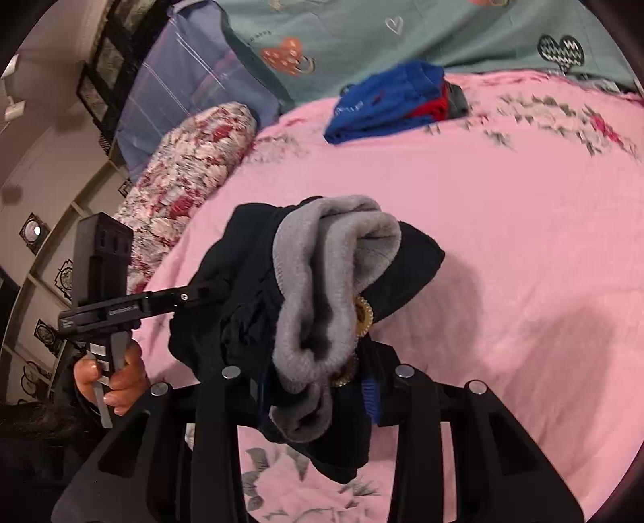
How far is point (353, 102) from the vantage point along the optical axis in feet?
1.297

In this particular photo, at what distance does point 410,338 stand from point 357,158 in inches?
11.93

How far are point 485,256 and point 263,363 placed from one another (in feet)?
0.620

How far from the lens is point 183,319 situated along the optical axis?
0.655ft

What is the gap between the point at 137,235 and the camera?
501 mm

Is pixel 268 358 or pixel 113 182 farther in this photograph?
pixel 113 182

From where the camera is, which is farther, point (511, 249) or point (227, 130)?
point (227, 130)

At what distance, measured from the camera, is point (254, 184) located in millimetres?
522

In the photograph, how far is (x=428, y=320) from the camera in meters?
0.168

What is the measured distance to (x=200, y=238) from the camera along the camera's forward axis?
49.6 centimetres

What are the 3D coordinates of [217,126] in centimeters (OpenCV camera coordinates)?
(-31.7, -42.5, 64.3)

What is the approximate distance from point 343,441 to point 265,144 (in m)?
0.756

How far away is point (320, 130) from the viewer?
52.5cm

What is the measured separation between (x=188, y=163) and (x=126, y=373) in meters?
0.628

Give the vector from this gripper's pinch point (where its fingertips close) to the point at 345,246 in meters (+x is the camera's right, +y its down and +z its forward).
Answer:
(0.007, -0.042, -0.047)

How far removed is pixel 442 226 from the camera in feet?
0.705

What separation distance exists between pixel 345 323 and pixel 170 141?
1.047 meters

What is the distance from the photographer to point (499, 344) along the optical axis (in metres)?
0.127

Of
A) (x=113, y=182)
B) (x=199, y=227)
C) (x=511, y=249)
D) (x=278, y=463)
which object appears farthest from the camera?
(x=113, y=182)

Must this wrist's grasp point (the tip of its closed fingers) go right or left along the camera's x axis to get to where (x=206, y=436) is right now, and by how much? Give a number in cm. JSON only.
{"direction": "left", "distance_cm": 3.0}

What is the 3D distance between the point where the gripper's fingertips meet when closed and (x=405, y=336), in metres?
0.076

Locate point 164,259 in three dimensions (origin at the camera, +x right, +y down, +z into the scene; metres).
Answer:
(-0.397, -0.008, 0.543)

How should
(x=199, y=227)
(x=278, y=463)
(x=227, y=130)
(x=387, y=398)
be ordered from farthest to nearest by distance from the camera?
(x=227, y=130) → (x=199, y=227) → (x=278, y=463) → (x=387, y=398)

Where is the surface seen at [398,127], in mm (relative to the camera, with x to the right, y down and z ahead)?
(129, -222, 347)

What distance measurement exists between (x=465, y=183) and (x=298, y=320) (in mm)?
254

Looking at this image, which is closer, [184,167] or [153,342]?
[153,342]

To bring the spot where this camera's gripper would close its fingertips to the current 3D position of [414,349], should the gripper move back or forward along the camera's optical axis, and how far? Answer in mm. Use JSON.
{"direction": "forward", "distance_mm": 30}
